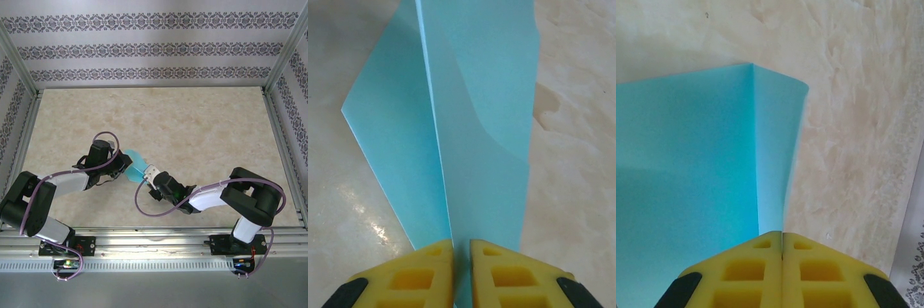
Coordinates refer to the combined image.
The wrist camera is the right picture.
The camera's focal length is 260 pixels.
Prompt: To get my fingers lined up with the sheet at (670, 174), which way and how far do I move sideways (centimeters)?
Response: Left 5.0 centimeters

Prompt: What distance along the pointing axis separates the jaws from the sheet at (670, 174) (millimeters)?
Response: Around 32 millimeters

